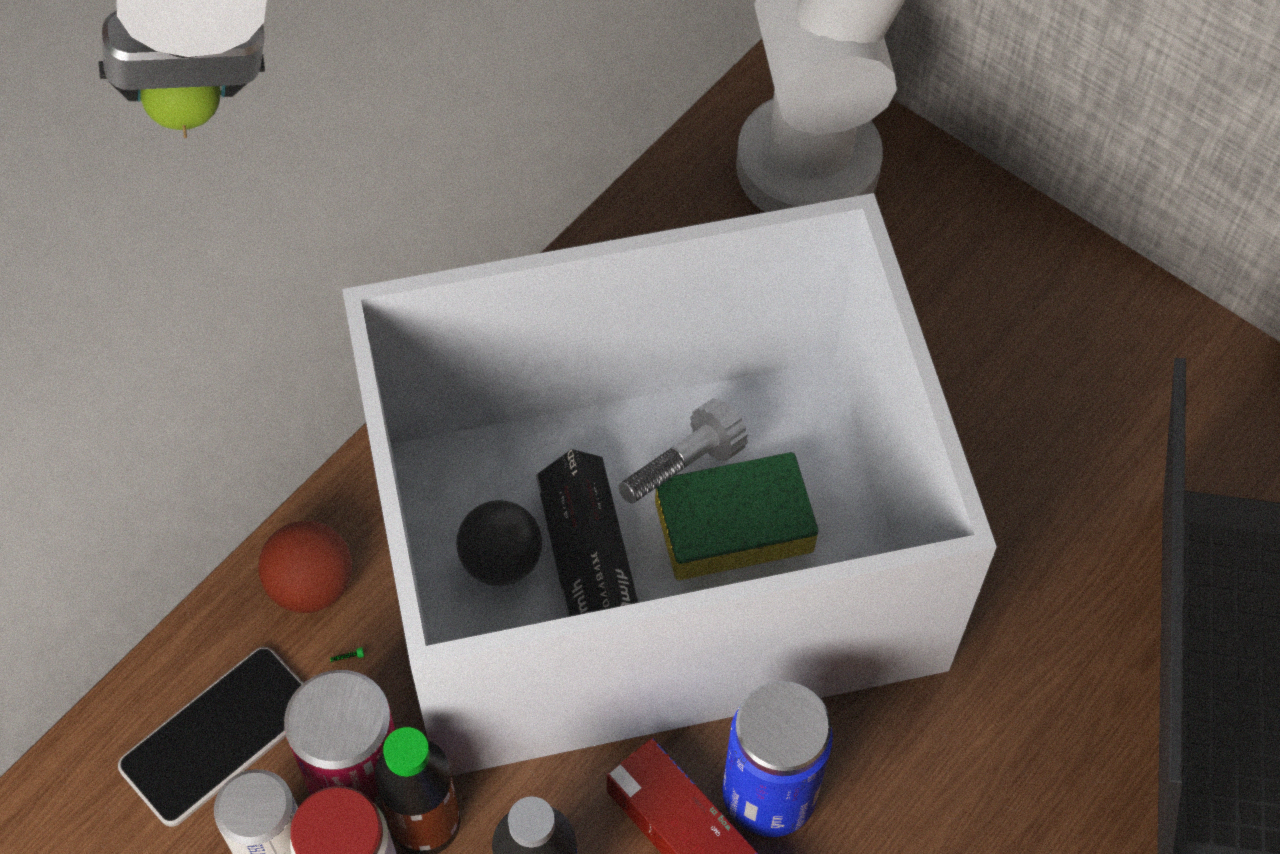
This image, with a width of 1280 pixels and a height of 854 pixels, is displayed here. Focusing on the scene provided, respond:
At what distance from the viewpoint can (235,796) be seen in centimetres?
133.7

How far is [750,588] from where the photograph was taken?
1322 millimetres

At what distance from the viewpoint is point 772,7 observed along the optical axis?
63.14 inches

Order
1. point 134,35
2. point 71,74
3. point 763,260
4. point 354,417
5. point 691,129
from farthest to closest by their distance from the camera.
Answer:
point 71,74, point 354,417, point 691,129, point 763,260, point 134,35

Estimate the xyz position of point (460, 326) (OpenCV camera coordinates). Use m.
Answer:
(-0.135, -0.076, 1.490)

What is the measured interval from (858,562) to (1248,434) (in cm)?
47.5

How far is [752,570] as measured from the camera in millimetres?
1567

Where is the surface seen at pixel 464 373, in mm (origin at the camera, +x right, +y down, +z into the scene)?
(-137, -42, 1550)

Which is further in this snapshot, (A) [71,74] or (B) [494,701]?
(A) [71,74]

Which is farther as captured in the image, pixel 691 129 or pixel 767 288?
pixel 691 129

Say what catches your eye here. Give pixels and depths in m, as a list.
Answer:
- sponge (736, 516): 1.549 m
- jar (776, 758): 1.343 m

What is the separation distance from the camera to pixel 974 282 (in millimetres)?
1706

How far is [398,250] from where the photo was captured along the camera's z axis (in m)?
2.48

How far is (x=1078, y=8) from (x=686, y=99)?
1.08m

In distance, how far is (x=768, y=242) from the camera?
1.49m

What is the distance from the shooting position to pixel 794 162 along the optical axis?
170.0 cm

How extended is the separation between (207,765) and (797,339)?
0.57 meters

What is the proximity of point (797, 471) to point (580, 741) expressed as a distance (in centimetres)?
27.6
